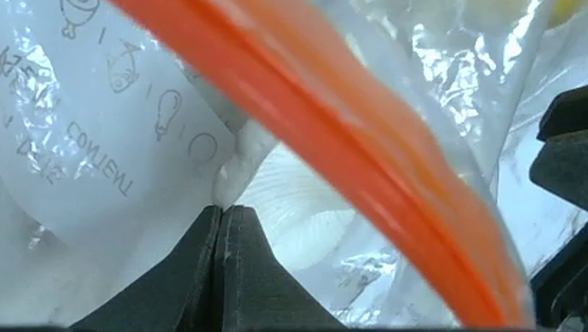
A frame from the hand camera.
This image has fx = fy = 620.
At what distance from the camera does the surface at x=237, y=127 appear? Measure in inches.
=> ~7.1 inches
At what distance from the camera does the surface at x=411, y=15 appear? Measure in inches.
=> ~7.8 inches
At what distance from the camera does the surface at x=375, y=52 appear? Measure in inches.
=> ~7.5 inches
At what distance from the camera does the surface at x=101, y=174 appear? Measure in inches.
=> ~6.3 inches
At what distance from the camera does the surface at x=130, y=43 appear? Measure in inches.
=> ~6.0 inches
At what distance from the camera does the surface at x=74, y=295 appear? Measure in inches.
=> ~6.6 inches
